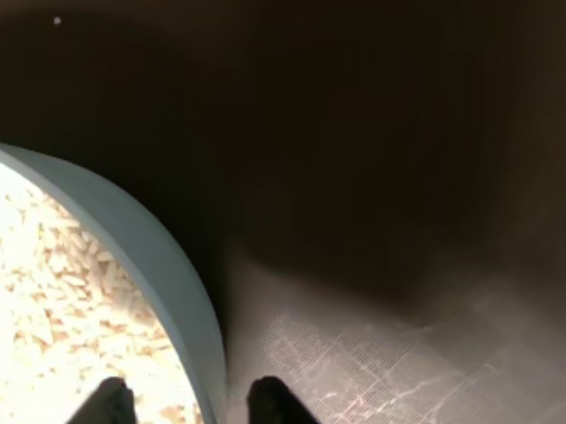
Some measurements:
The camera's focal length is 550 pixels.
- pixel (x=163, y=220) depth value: 0.125 m
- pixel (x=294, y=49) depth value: 0.114 m
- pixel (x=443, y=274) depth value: 0.120 m
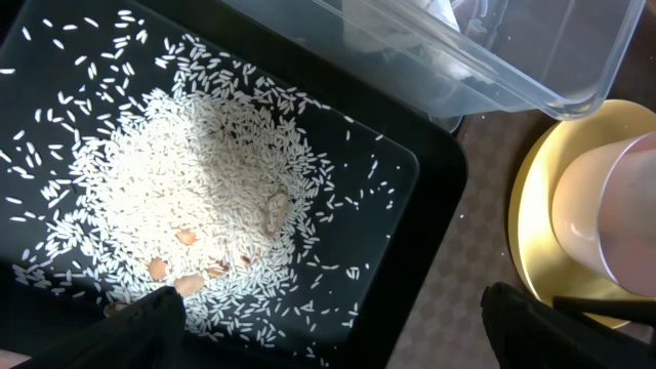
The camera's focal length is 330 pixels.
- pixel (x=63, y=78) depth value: 0.178 m
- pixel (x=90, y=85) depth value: 0.182 m
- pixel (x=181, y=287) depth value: 0.199 m
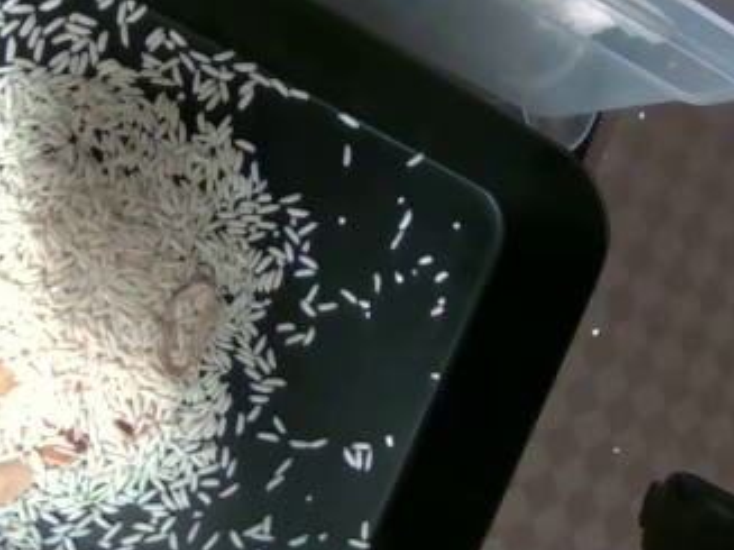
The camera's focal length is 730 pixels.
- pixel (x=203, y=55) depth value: 0.205 m
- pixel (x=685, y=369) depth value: 0.272 m
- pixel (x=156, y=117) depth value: 0.202 m
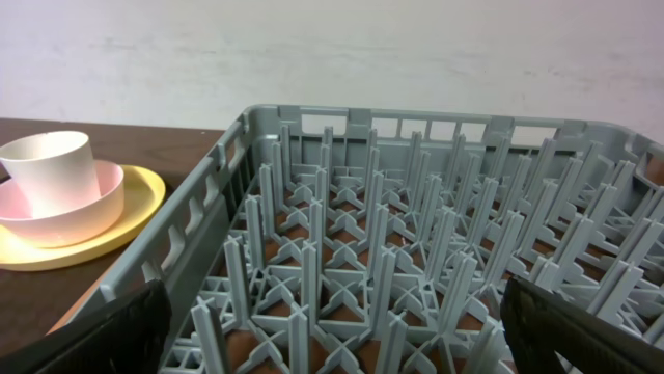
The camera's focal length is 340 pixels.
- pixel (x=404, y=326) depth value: 0.177 m
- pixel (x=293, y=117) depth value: 0.447 m
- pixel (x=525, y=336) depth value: 0.085 m
